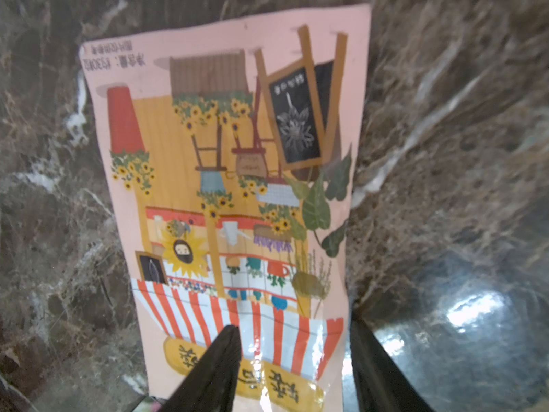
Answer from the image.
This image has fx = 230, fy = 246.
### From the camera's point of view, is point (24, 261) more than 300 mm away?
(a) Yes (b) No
b

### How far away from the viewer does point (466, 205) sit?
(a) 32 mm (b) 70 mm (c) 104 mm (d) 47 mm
b

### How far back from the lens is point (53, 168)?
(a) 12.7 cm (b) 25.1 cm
a

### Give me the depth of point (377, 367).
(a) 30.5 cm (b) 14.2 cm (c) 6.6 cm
c

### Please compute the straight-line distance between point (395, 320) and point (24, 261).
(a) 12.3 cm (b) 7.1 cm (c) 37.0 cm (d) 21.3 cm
d

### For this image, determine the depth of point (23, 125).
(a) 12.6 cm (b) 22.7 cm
a

